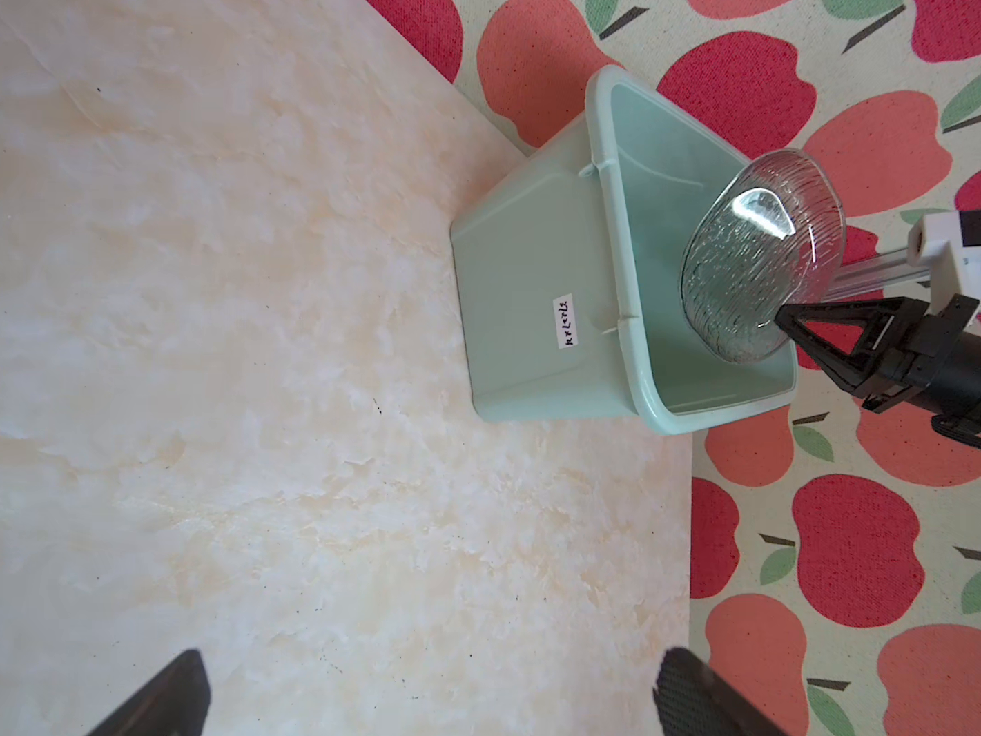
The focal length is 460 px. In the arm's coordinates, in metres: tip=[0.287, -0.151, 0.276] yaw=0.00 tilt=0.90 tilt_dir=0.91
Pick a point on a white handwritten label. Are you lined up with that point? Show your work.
White handwritten label: at (567, 332)
Where the gripper would land if lowered vertically: (178, 561)
Error right in the picture: about 0.236 m
Error up in the picture: about 0.158 m
Picture right, in the arm's axes = (cos(yaw), sin(yaw)) = (cos(0.00), sin(0.00)) = (1.000, 0.000)
Picture up, in the arm's axes = (-sin(yaw), cos(yaw)) = (0.000, 1.000)
Move = error right * picture right + error up * picture up = 0.236 * (1.000, 0.000) + 0.158 * (0.000, 1.000) = (0.236, 0.158) m
New position = tip + move = (0.287, -0.151) + (0.236, 0.158) = (0.523, 0.007) m
Distance to move = sqrt(0.236^2 + 0.158^2) = 0.284 m
Lined up (within 0.02 m)? 0.284 >= 0.02, so no
